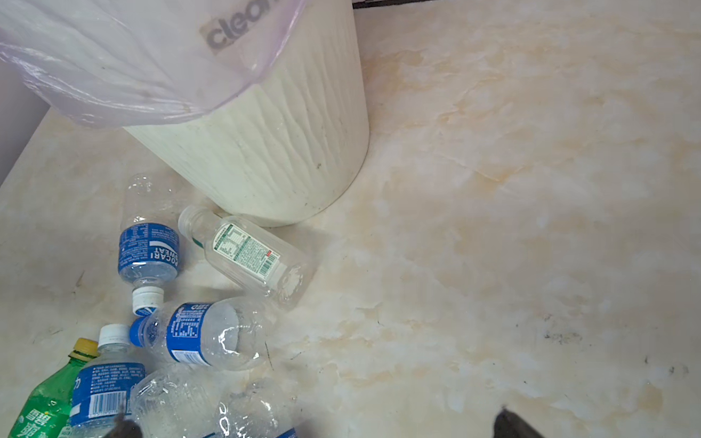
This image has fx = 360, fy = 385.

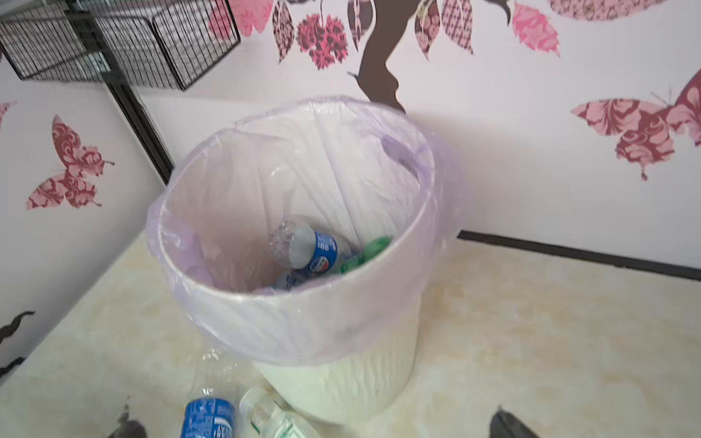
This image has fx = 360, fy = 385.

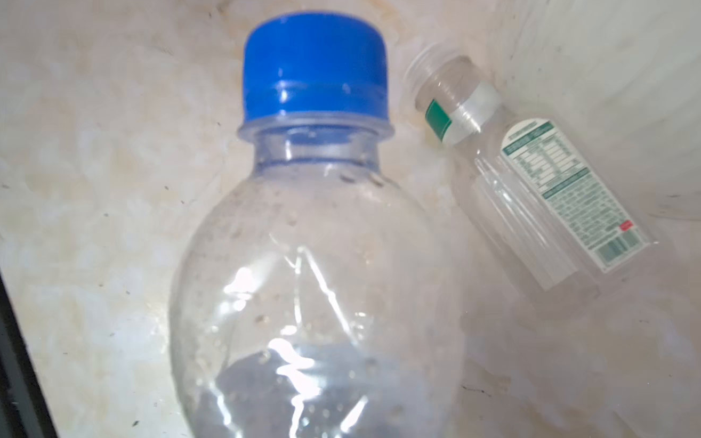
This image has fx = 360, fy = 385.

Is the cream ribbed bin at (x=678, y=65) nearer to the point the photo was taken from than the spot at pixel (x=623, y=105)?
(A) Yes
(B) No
A
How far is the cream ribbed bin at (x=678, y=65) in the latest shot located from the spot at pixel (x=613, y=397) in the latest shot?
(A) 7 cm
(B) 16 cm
B
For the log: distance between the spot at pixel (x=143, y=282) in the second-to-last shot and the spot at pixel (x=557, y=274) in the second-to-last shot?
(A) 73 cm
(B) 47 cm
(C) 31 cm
A
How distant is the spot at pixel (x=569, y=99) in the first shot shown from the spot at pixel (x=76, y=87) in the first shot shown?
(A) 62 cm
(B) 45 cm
B
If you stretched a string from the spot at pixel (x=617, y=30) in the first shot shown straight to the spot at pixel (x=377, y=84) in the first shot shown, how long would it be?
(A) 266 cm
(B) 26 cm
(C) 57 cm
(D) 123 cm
B
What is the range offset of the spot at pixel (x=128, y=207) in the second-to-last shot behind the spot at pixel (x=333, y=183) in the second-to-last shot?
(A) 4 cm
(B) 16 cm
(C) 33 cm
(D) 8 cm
C
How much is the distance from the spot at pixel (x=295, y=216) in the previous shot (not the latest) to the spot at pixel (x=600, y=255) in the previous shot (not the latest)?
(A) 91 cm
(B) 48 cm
B
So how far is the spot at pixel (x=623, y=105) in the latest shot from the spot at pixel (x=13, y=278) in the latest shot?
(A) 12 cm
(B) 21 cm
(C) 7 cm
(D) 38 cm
D
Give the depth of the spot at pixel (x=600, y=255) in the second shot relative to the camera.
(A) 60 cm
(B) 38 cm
A
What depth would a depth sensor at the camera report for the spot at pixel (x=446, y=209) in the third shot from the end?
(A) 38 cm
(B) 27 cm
A
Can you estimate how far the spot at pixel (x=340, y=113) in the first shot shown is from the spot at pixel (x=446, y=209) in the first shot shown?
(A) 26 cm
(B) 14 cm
B
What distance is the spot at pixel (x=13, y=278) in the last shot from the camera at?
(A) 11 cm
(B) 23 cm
B
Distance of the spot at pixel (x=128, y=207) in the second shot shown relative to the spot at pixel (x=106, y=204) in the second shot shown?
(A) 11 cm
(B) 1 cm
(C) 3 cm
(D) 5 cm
D
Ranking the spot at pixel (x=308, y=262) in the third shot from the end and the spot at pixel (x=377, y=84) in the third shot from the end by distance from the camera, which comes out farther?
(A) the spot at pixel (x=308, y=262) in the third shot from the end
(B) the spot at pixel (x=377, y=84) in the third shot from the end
B
